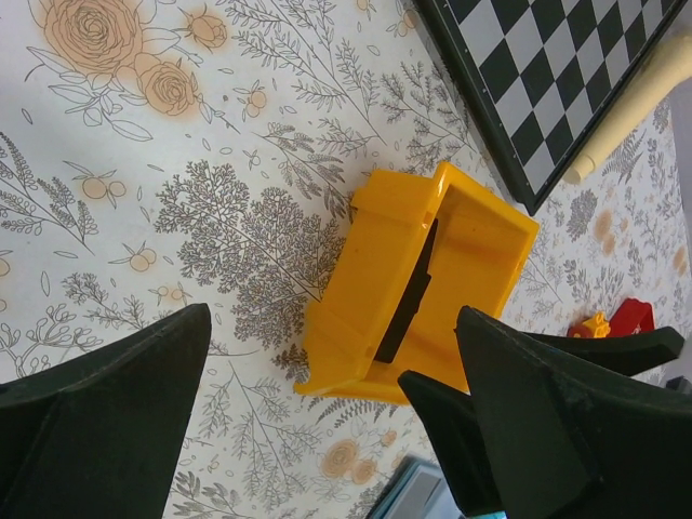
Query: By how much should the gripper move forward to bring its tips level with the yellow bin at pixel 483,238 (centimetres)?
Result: 15.2 centimetres
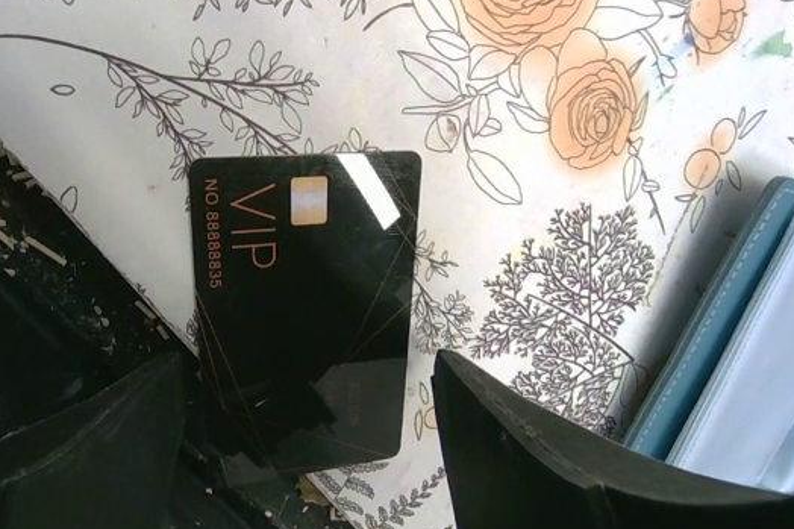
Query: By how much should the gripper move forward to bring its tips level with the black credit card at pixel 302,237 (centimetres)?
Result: 1.7 centimetres
